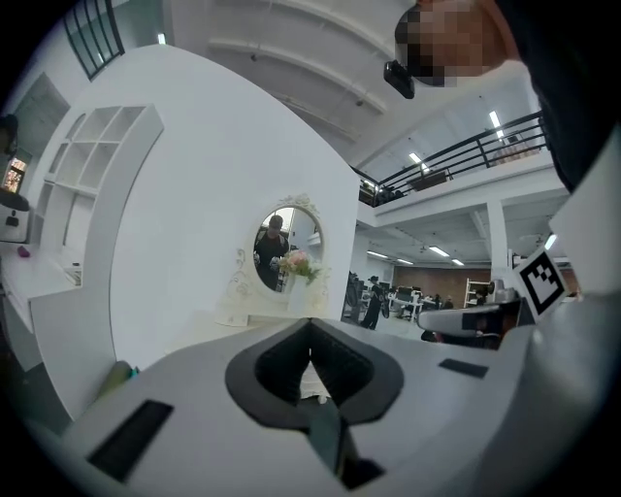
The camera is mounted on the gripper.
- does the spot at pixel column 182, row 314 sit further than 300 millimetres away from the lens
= yep
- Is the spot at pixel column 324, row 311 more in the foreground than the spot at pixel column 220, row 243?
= nope
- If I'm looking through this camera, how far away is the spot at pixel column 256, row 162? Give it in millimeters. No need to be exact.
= 872
